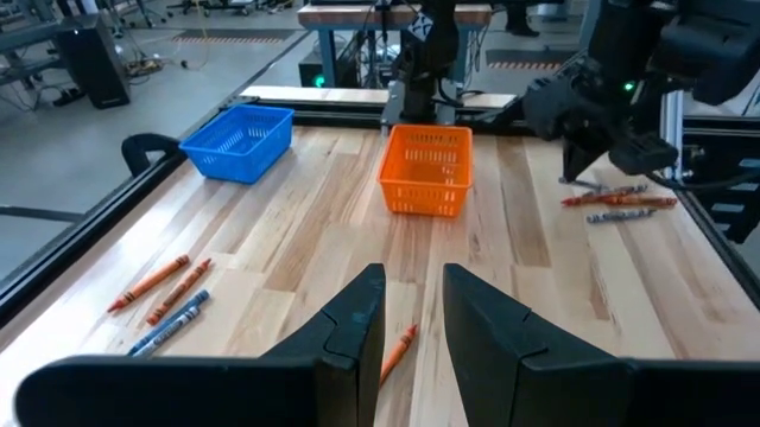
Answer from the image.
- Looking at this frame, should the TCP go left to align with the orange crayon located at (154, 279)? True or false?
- true
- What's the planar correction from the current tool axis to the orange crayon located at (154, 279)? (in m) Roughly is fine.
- 0.26 m to the left and 0.15 m down
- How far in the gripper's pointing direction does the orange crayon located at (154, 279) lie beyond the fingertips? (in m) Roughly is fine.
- about 0.27 m
